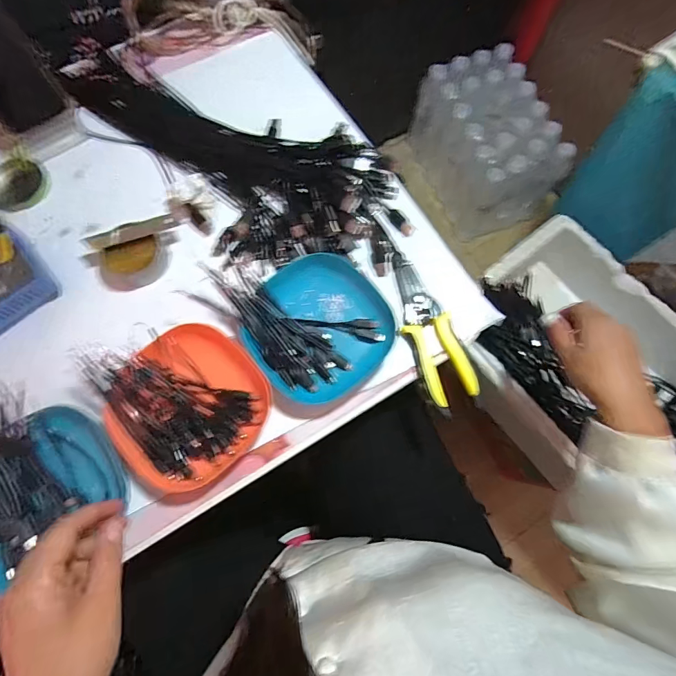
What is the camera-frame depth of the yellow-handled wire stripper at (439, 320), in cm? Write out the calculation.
Opposite edges: (402, 254), (465, 391)
True size across the view ≈ 16.0 cm
Size in the image = √((465 − 402)² + (391 − 254)²) = 151 px
Focal length ≈ 390 px
Distance from the camera = focal length × true size / size in the image = 390 × 16.0 / 151 = 41.3 cm
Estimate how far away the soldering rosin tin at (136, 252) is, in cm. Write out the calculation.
Opposite edges: (83, 257), (179, 223)
True size across the view ≈ 11.2 cm
Size in the image = √((179 − 83)² + (257 − 223)²) = 102 px
Distance from the camera = focal length × true size / size in the image = 390 × 11.2 / 102 = 42.8 cm
